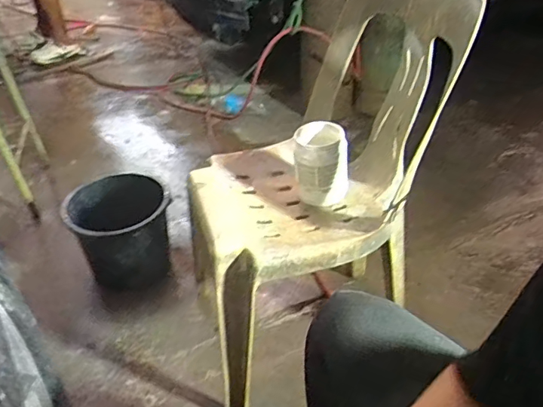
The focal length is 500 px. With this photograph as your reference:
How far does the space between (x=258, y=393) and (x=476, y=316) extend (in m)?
0.586

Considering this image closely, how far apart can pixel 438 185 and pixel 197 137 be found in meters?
0.984

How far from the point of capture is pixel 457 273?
1.304 meters

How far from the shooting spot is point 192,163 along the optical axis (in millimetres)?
1930

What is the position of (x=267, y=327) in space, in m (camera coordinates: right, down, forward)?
(-0.010, 0.300, 1.200)

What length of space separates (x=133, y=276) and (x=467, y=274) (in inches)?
34.51

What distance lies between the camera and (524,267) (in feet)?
4.313

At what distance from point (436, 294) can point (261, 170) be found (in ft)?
1.868

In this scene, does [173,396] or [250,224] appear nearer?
[250,224]

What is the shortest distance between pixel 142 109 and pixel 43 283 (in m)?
1.151

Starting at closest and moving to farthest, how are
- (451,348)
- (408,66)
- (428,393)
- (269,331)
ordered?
(428,393)
(451,348)
(408,66)
(269,331)

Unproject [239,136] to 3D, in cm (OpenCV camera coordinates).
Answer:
(-13.1, -27.6, 203.3)

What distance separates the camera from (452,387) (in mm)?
439

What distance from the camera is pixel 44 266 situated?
147.8 cm

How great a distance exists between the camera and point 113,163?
81.06 inches

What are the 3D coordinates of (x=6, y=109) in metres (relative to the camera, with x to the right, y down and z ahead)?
(-1.254, -0.444, 2.351)

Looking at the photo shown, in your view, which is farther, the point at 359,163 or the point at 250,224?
the point at 359,163

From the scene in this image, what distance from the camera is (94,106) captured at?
240.4 centimetres

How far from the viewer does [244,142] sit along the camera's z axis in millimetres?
2048

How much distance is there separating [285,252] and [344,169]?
0.745ft

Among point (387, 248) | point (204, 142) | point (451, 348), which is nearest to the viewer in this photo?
point (451, 348)

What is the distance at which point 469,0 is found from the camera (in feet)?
2.479

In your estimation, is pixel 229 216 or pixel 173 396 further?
pixel 173 396
